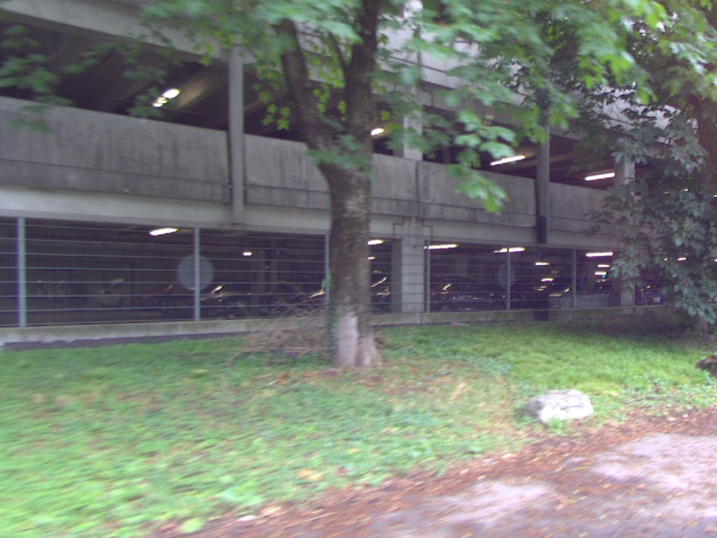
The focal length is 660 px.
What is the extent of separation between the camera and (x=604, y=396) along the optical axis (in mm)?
6986

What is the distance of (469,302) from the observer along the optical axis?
588 inches

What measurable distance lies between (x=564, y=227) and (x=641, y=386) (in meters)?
9.57

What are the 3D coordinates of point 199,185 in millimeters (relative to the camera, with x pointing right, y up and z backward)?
(-2609, 1333, -11545)

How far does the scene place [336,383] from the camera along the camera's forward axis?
23.3 feet

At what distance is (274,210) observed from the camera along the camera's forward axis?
491 inches

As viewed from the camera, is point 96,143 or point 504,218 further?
point 504,218

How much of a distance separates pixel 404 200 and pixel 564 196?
532 cm

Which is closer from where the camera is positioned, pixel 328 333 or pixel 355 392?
pixel 355 392

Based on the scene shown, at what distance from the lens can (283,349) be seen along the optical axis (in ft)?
28.3

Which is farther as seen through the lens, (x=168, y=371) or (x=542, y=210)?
(x=542, y=210)

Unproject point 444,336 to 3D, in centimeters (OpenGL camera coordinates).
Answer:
(143, -108, -1077)

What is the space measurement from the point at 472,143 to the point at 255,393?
3404mm

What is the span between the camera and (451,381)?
7.35m

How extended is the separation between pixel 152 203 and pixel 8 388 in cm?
517

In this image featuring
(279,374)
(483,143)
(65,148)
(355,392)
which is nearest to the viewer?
(483,143)

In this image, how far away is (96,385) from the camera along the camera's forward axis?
6.89 meters

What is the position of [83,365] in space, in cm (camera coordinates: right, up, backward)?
(-305, -106, -780)

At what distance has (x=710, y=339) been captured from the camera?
11578mm

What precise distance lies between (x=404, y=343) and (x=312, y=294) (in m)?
1.42

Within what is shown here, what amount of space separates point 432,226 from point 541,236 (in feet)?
11.2

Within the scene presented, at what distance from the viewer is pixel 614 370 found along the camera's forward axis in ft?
26.6

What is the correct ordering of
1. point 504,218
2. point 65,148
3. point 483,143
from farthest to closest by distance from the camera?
point 504,218, point 65,148, point 483,143
